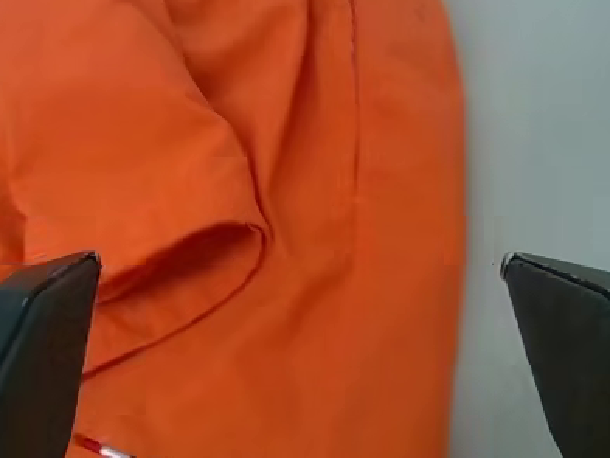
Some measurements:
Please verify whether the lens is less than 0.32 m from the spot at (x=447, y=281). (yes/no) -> Yes.
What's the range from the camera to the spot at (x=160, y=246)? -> 0.214 m.
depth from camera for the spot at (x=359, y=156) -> 0.228 m.
